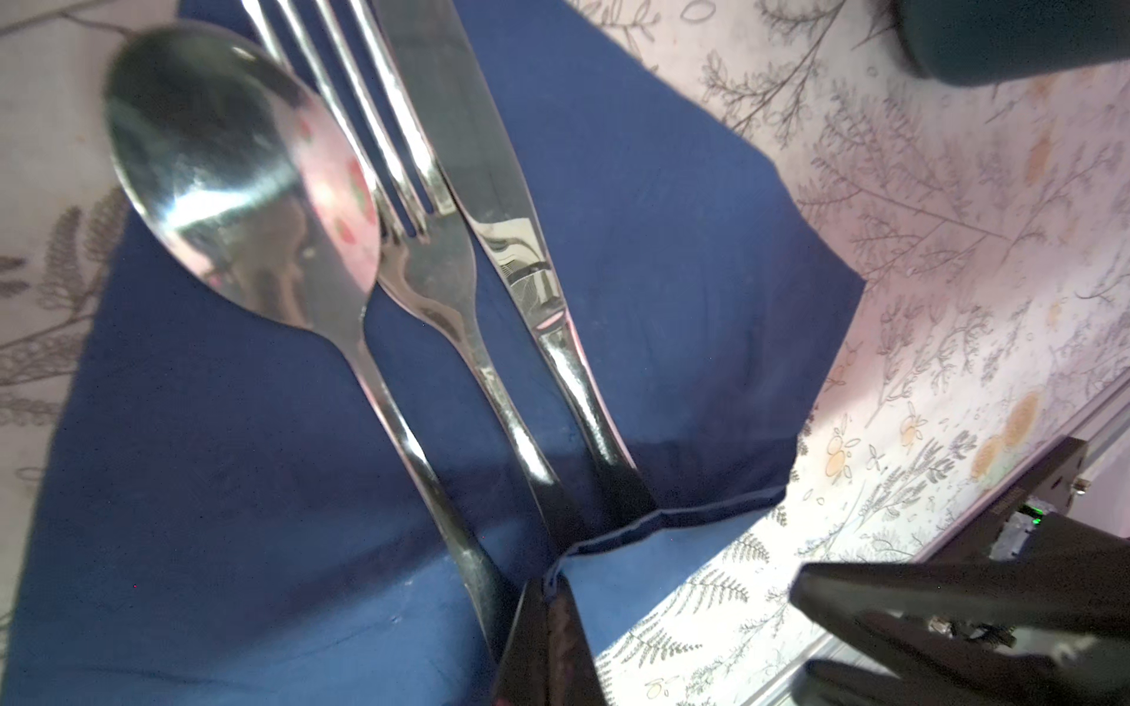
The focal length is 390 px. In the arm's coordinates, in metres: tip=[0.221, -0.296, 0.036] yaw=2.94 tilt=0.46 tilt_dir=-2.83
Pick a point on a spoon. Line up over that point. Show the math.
Spoon: at (249, 187)
Going straight down, the gripper lands at: (510, 535)
Error right in the image ≈ -0.048 m
Error up in the image ≈ 0.084 m
Image right, in the arm's axes = (cos(yaw), sin(yaw)) = (cos(2.94), sin(2.94)) = (-0.980, 0.200)
Image up, in the arm's axes = (-sin(yaw), cos(yaw)) = (-0.200, -0.980)
Move = error right × image right + error up × image up = -0.048 × (-0.980, 0.200) + 0.084 × (-0.200, -0.980) = (0.030, -0.092) m
Goal = tip + move = (0.221, -0.296) + (0.030, -0.092) = (0.251, -0.388) m
Distance to move = √(0.030² + (-0.092)²) = 0.097 m
Lined up before the move (within 0.02 m)? 0.097 ≥ 0.02, so no
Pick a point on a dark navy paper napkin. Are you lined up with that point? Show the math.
Dark navy paper napkin: at (241, 569)
Going straight down, the gripper lands at: (510, 535)
Error right in the image ≈ -0.064 m
Error up in the image ≈ 0.009 m (measured parallel to the ground, though from here the point appears below the landing spot)
Image right, in the arm's axes = (cos(yaw), sin(yaw)) = (cos(2.94), sin(2.94)) = (-0.980, 0.200)
Image up, in the arm's axes = (-sin(yaw), cos(yaw)) = (-0.200, -0.980)
Move = error right × image right + error up × image up = -0.064 × (-0.980, 0.200) + 0.009 × (-0.200, -0.980) = (0.061, -0.022) m
Goal = tip + move = (0.221, -0.296) + (0.061, -0.022) = (0.282, -0.318) m
Distance to move = √(0.061² + (-0.022)²) = 0.065 m
Lined up (within 0.02 m)? 0.065 ≥ 0.02, so no
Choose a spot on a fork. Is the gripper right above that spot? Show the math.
Fork: at (425, 275)
Going straight down, the gripper lands at: (510, 535)
Error right in the image ≈ -0.019 m
Error up in the image ≈ 0.070 m
Image right, in the arm's axes = (cos(yaw), sin(yaw)) = (cos(2.94), sin(2.94)) = (-0.980, 0.200)
Image up, in the arm's axes = (-sin(yaw), cos(yaw)) = (-0.200, -0.980)
Move = error right × image right + error up × image up = -0.019 × (-0.980, 0.200) + 0.070 × (-0.200, -0.980) = (0.005, -0.072) m
Goal = tip + move = (0.221, -0.296) + (0.005, -0.072) = (0.226, -0.368) m
Distance to move = √(0.005² + (-0.072)²) = 0.072 m
Lined up (within 0.02 m)? 0.072 ≥ 0.02, so no
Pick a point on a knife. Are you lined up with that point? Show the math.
Knife: at (445, 84)
Going straight down, the gripper lands at: (510, 535)
Error right in the image ≈ -0.013 m
Error up in the image ≈ 0.105 m
Image right, in the arm's axes = (cos(yaw), sin(yaw)) = (cos(2.94), sin(2.94)) = (-0.980, 0.200)
Image up, in the arm's axes = (-sin(yaw), cos(yaw)) = (-0.200, -0.980)
Move = error right × image right + error up × image up = -0.013 × (-0.980, 0.200) + 0.105 × (-0.200, -0.980) = (-0.008, -0.105) m
Goal = tip + move = (0.221, -0.296) + (-0.008, -0.105) = (0.213, -0.401) m
Distance to move = √((-0.008)² + (-0.105)²) = 0.105 m
Lined up (within 0.02 m)? 0.105 ≥ 0.02, so no
